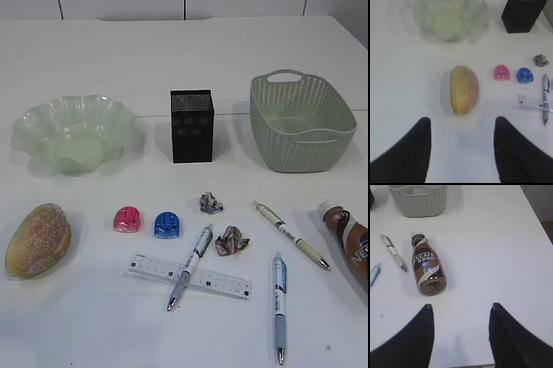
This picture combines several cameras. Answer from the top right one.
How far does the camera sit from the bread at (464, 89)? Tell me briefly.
Close to 40.0 cm.
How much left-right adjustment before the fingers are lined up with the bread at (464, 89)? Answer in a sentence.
My estimate is 0.6 cm right.
